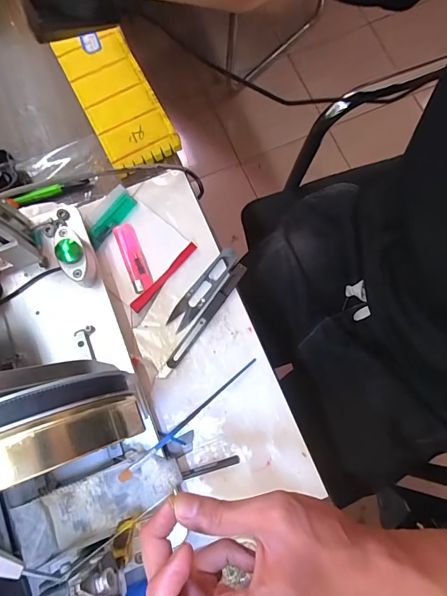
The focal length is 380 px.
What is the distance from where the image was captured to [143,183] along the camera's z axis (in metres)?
0.44

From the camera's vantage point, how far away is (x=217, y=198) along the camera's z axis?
113.3 cm

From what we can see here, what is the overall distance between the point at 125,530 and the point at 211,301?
0.22m

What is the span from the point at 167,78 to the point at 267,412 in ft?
3.86

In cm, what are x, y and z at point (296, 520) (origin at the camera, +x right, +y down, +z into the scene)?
(3.9, 11.9, 19.7)

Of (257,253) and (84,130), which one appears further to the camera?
(257,253)

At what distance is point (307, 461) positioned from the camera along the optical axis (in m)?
0.36

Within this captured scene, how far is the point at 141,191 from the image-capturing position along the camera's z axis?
434 millimetres

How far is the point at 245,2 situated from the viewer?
327 millimetres

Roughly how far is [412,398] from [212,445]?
26.0 centimetres

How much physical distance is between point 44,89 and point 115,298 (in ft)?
0.92

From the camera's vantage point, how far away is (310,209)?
1.723 feet

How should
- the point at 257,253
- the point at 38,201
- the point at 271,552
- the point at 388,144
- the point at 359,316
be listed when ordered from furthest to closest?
the point at 388,144
the point at 257,253
the point at 359,316
the point at 38,201
the point at 271,552

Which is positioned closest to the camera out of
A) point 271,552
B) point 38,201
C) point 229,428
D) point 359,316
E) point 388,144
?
point 271,552

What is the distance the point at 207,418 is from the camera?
1.225ft

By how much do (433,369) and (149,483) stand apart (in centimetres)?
30.0

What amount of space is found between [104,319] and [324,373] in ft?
0.92

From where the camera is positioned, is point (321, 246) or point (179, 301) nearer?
point (179, 301)

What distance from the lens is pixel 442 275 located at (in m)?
0.37

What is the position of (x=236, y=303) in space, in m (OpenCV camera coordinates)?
(0.014, 0.006, 0.395)

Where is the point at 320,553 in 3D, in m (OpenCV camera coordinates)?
(0.051, 0.134, 0.192)

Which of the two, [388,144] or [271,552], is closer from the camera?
[271,552]

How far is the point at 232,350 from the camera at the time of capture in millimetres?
387
